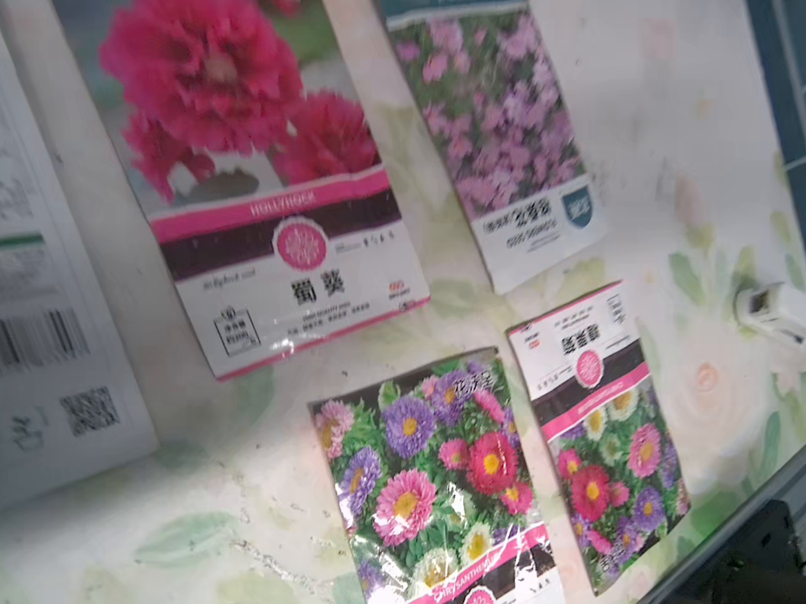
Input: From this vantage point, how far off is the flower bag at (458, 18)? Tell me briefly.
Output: I'd say 25.3 centimeters.
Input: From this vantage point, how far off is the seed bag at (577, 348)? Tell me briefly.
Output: I'd say 28.6 centimeters.
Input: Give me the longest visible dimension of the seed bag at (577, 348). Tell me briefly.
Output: around 17.2 centimeters
